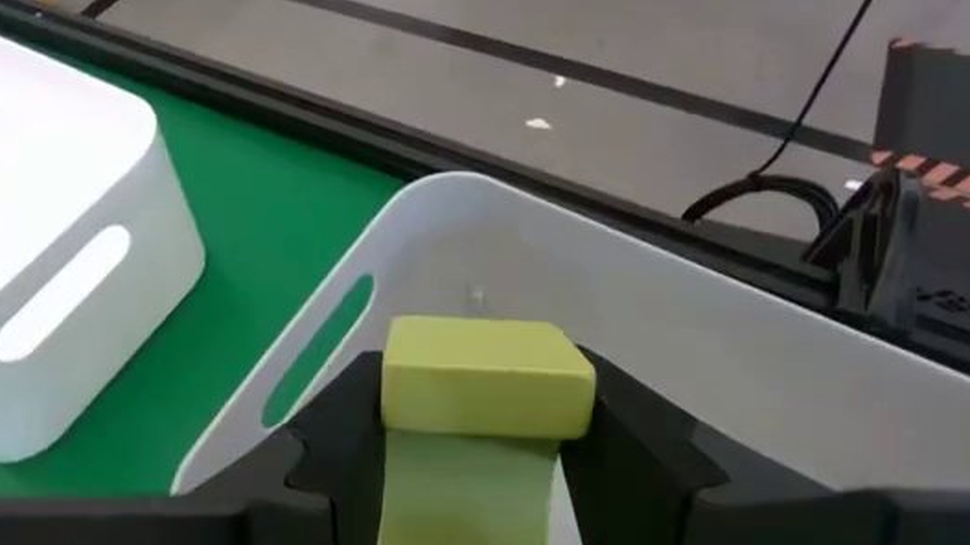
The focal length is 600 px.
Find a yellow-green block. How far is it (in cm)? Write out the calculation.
Pixel: (488, 378)
Edge pixels: (383, 372), (596, 383)
Apparent size = √((596 − 383)² + (383 − 372)²) = 213 px
True size ≈ 3.0 cm
Distance = focal length × true size / apparent size = 600 × 3.0 / 213 = 8.5 cm
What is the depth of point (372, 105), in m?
1.524
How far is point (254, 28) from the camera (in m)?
1.726
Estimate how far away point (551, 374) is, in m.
0.083
